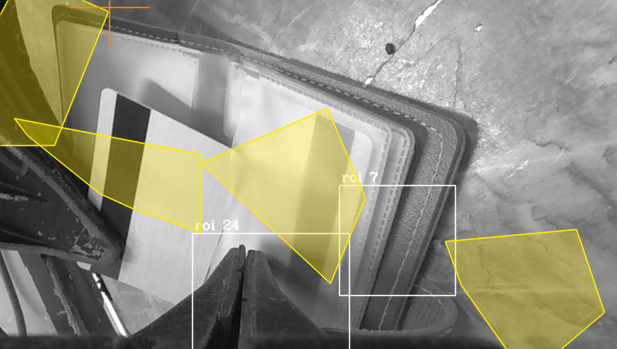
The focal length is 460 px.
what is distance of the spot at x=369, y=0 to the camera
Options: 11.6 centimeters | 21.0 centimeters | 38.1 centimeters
11.6 centimeters
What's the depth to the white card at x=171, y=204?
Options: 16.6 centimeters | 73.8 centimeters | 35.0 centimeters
16.6 centimeters
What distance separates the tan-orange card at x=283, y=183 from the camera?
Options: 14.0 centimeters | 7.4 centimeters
14.0 centimeters
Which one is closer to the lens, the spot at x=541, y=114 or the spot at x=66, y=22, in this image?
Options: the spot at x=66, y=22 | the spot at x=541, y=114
the spot at x=541, y=114
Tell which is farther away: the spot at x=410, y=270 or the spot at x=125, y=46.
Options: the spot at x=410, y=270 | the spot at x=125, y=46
the spot at x=125, y=46
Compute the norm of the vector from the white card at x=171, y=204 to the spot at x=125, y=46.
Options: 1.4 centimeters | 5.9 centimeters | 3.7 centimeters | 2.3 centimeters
5.9 centimeters
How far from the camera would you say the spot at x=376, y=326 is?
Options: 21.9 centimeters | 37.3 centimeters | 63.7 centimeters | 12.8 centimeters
12.8 centimeters
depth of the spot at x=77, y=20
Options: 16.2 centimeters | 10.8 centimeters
16.2 centimeters
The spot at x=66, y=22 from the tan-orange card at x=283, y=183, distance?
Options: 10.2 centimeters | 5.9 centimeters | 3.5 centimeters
10.2 centimeters
